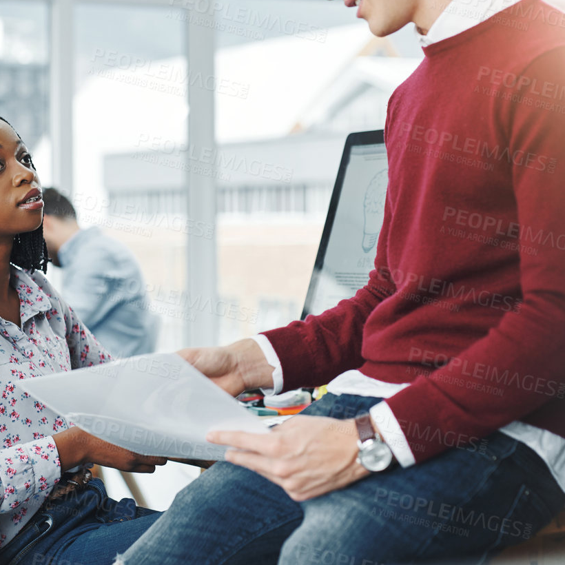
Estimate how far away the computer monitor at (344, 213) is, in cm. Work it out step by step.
Opposite edges: (375, 130), (329, 308)
Actual size ≈ 36.5 cm
Apparent size = sqrt((375 - 329)^2 + (308 - 130)^2) = 184 px
Focal length ≈ 1040 px
Distance from the camera = focal length * actual size / apparent size = 1040 * 36.5 / 184 = 206.3 cm
